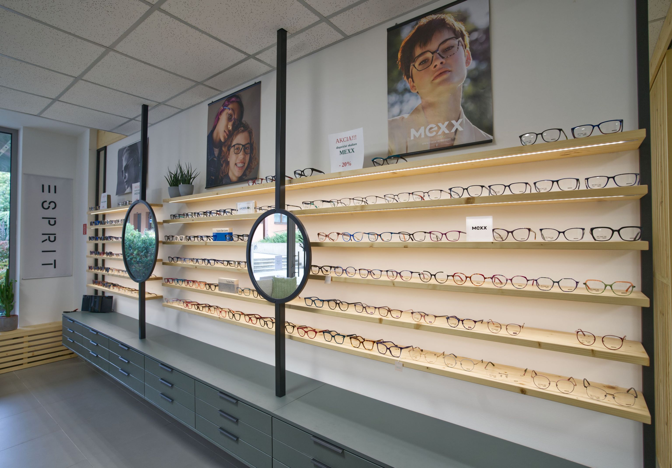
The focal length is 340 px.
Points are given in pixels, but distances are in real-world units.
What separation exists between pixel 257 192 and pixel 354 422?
203cm

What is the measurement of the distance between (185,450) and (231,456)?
0.43 meters

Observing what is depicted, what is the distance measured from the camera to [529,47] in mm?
1909

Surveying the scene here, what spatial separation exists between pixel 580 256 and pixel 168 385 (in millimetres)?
3328

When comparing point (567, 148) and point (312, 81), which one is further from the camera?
point (312, 81)

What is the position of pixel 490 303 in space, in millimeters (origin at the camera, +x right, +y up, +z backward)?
(920, -412, -1993)

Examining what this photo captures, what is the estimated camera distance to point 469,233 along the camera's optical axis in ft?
6.15

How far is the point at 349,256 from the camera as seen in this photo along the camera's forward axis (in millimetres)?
2619

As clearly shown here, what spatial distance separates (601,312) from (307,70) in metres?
2.76

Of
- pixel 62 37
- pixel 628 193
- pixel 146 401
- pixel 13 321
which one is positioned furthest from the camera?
pixel 13 321

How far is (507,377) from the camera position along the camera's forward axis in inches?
69.5

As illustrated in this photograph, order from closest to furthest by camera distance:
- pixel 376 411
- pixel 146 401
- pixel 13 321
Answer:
pixel 376 411 < pixel 146 401 < pixel 13 321

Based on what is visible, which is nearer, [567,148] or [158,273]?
[567,148]

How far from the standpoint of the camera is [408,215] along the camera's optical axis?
2.29 m

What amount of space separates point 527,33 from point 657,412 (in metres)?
2.03

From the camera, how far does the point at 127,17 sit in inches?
96.8

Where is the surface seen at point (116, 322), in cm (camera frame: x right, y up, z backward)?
(-308, -124, -471)

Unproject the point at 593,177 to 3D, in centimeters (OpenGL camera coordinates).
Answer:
(131, 29, -170)

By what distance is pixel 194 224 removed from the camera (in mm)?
3982

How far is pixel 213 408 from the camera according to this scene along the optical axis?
2611 mm

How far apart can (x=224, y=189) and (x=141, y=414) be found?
2.55m

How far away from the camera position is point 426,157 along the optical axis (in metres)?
2.28

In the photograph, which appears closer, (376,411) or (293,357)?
(376,411)
